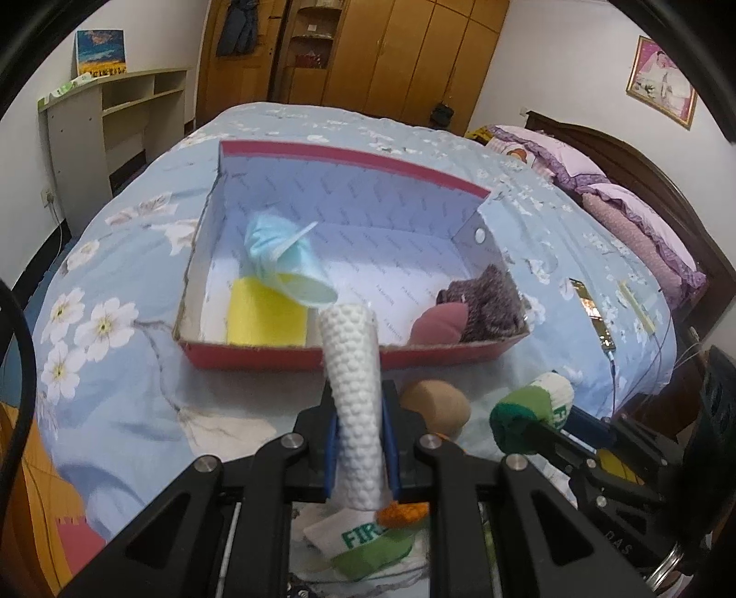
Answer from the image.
Question: Taking the blue face mask at (285, 258) as the closer one, how much farther is the point at (192, 121) (millimeters)?
Answer: 2097 mm

Question: Say how much deeper the tan sponge at (437, 405) sits than the white textured cloth roll at (352, 368). Report lengths in millimeters.
Answer: 79 mm

Question: What depth would a depth sensor at the camera report for the point at (196, 239) (millimeters)?
Answer: 176 mm

Question: From where this photo was taken, how far away is the point at (243, 92) (millimeters)?
Answer: 2169 mm

Question: What's the z-distance of the yellow sponge at (267, 313) from the camera (millimeters)?
Answer: 192 mm

